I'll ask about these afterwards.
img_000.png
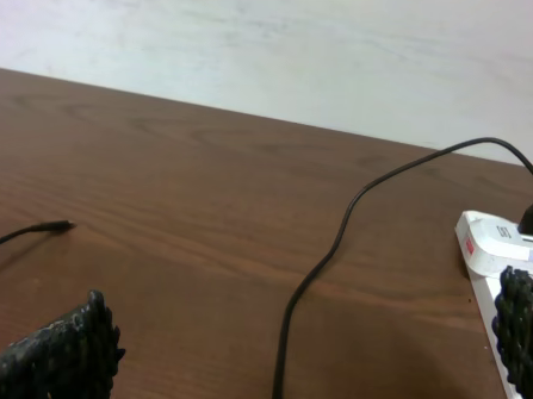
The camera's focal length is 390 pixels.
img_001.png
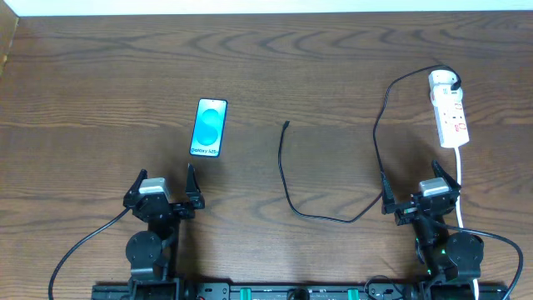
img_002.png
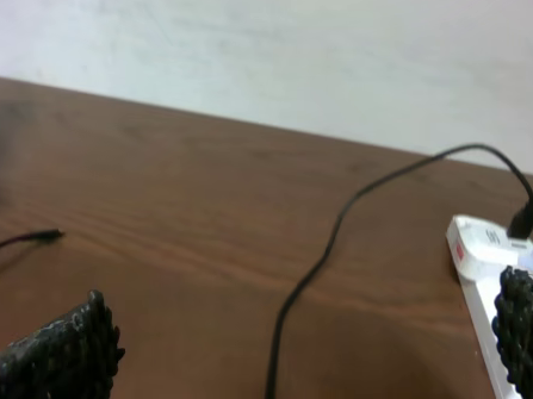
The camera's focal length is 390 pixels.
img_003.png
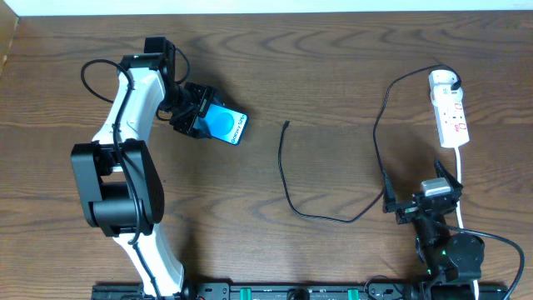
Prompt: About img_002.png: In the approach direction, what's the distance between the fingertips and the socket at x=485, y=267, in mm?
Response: 193 millimeters

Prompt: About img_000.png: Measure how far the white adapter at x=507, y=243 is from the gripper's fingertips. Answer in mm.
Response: 282 millimeters

